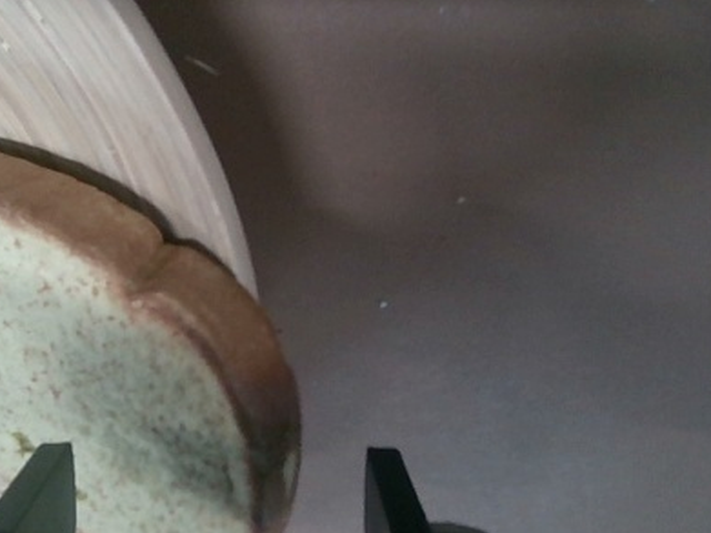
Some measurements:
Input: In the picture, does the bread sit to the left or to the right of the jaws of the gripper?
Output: Left
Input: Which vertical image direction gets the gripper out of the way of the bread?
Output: Down
